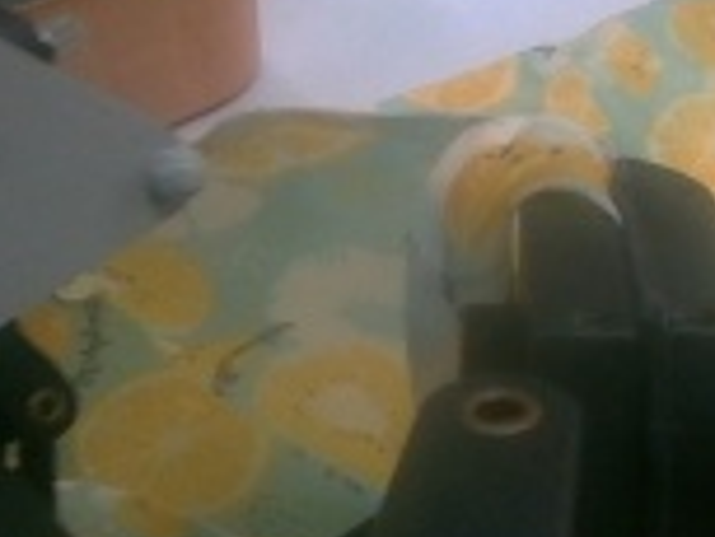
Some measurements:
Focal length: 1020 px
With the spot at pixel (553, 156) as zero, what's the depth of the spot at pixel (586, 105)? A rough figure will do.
about 23 cm
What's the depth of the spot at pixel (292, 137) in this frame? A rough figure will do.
about 33 cm
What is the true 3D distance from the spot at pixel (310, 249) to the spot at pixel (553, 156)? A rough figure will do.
about 19 cm
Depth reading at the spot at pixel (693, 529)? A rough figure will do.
about 8 cm
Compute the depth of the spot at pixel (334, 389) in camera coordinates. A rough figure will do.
about 28 cm
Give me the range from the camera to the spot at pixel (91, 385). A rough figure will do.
about 28 cm
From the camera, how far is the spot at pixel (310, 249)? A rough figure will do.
about 30 cm
